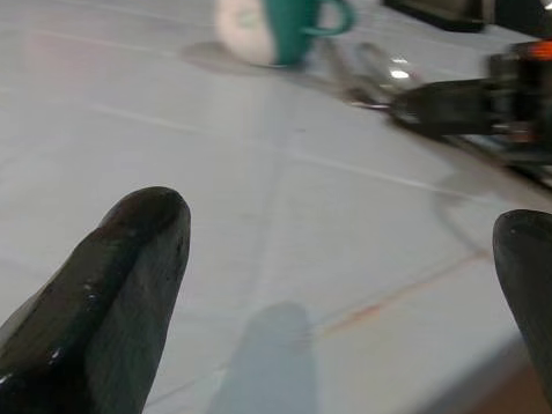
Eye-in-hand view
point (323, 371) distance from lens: 5 in.
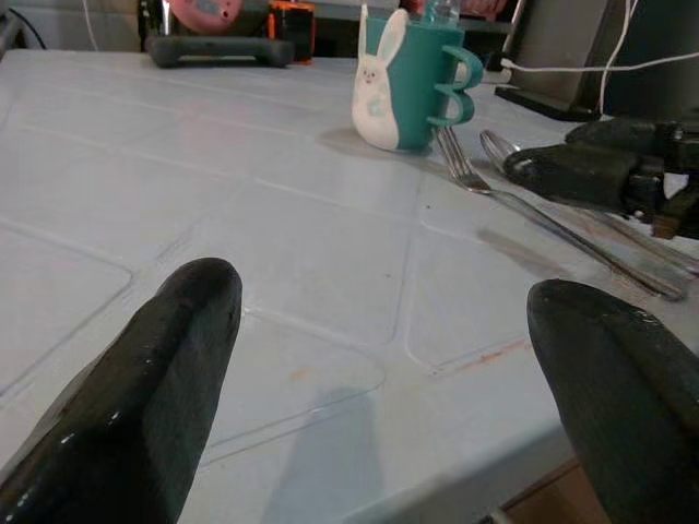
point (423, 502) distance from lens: 5 in.
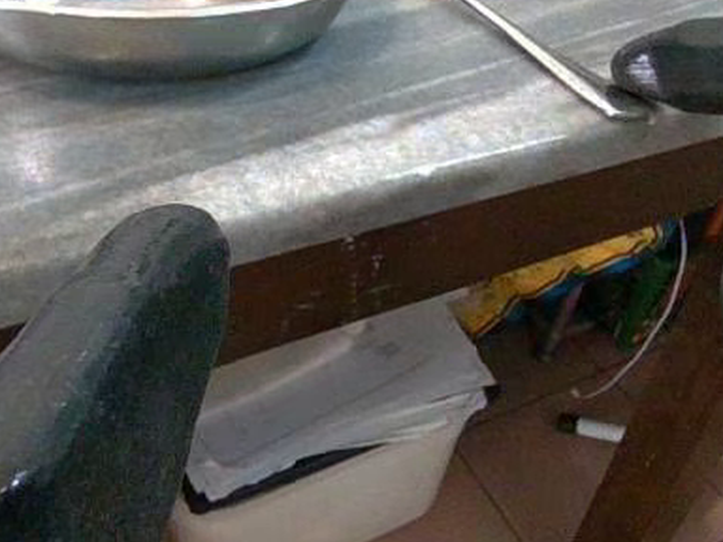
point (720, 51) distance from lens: 8 in.
